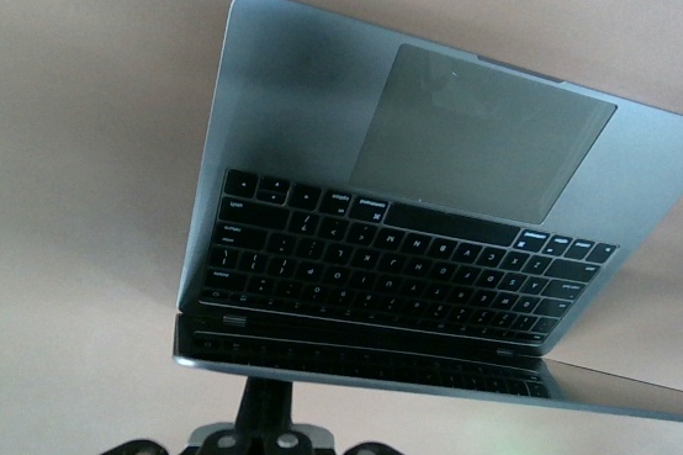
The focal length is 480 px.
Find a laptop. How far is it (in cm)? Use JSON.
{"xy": [416, 206], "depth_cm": 29.2}
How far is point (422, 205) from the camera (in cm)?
29.3
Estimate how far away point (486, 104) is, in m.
0.259
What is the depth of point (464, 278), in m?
0.332
